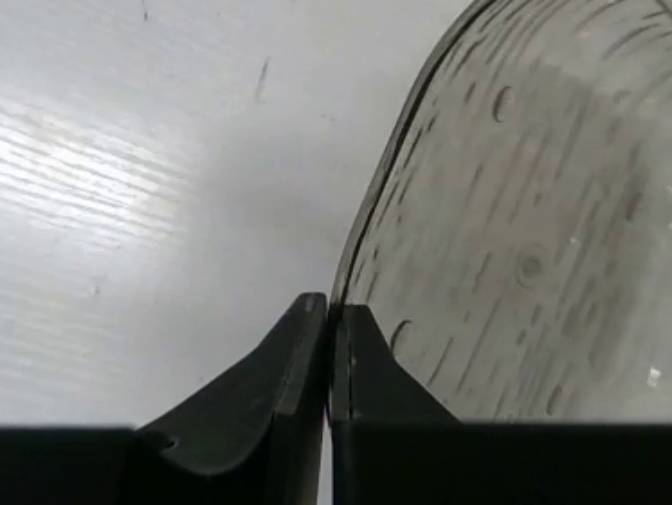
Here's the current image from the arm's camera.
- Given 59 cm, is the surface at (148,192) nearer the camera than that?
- Yes.
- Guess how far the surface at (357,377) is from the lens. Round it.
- 10 cm.
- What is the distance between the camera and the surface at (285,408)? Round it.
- 9 cm.
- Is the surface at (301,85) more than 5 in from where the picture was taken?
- Yes.
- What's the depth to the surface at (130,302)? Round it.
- 25 cm.
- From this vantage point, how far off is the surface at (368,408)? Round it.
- 9 cm.
